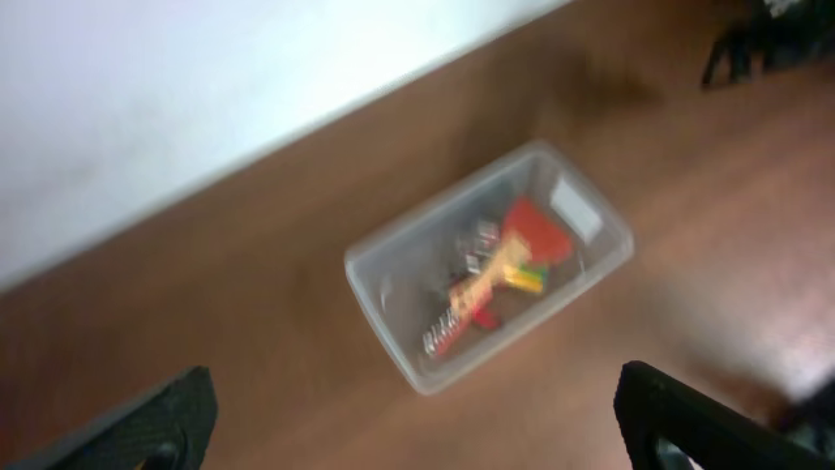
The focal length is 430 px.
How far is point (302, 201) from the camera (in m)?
0.681
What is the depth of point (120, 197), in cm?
64.2
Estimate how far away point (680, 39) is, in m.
0.772
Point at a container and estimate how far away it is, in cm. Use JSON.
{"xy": [398, 260], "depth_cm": 59.0}
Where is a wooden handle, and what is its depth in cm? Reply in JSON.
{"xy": [471, 294], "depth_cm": 55.1}
